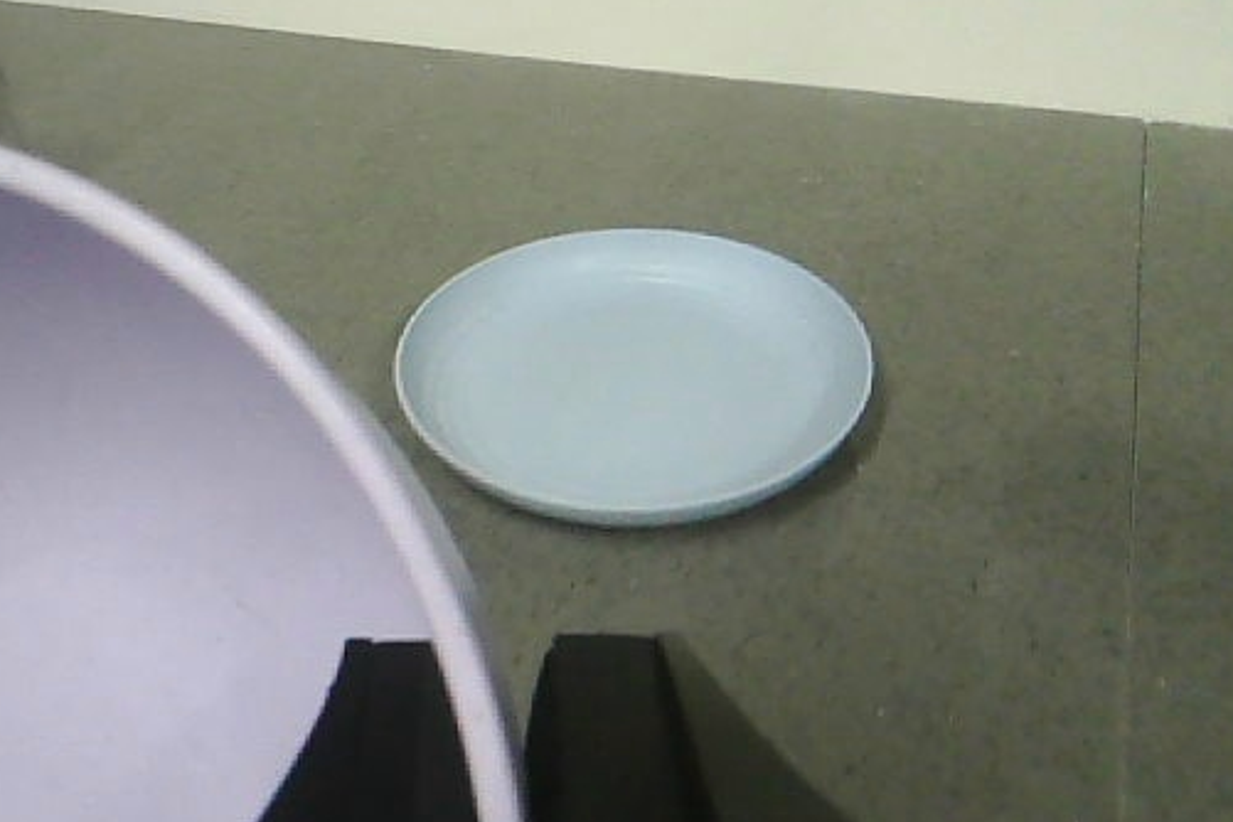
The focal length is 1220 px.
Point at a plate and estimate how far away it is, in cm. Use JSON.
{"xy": [628, 377], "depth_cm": 59.8}
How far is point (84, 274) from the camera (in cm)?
12.4
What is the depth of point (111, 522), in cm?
15.0
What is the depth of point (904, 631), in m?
0.472
